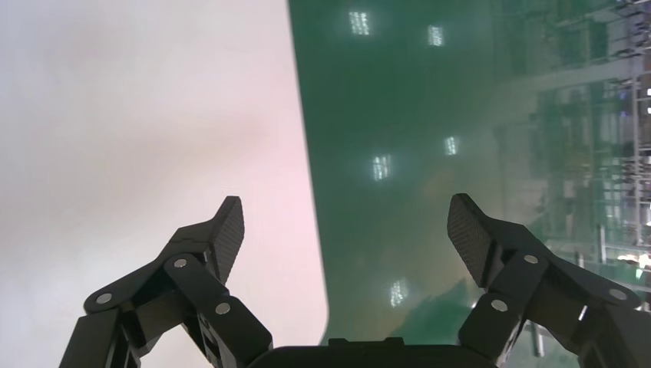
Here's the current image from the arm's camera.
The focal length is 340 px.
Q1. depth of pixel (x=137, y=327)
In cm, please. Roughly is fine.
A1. Approximately 9 cm.

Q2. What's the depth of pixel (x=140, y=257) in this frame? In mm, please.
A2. Approximately 245 mm.

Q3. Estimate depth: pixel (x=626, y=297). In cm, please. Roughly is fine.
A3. Approximately 9 cm.

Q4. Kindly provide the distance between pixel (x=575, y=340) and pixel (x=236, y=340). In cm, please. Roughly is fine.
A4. Approximately 9 cm.

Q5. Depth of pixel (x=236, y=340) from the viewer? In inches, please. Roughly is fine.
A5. Approximately 3 in.

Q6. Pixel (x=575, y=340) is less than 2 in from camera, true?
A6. Nope.

